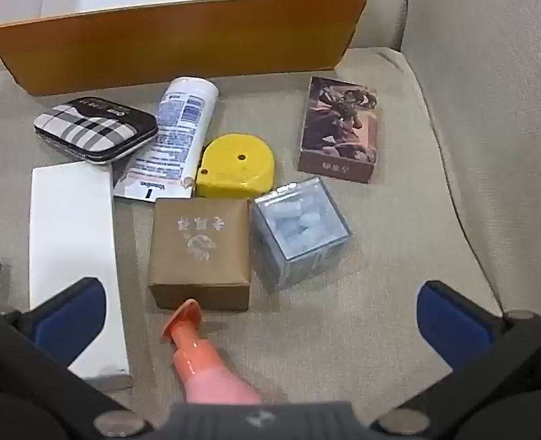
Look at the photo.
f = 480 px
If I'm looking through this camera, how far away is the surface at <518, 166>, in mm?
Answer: About 315 mm
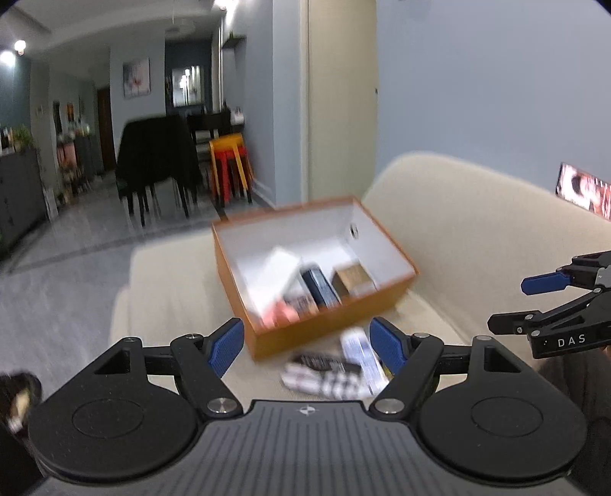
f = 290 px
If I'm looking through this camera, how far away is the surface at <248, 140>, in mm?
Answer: About 2437 mm
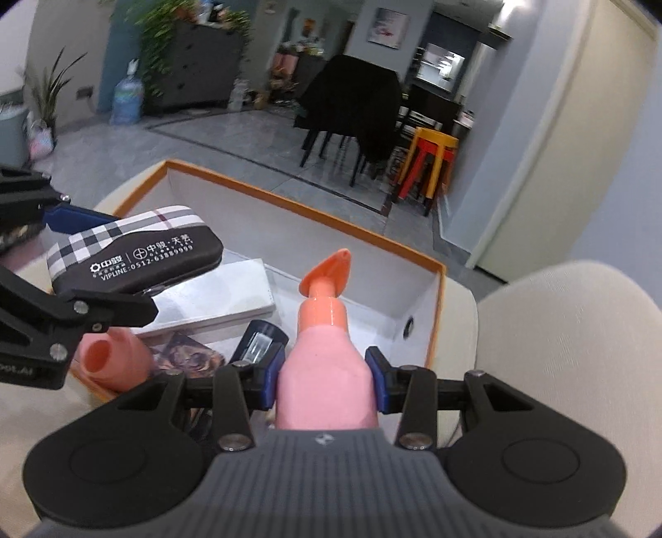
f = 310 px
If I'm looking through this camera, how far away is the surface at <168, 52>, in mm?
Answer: About 1853 mm
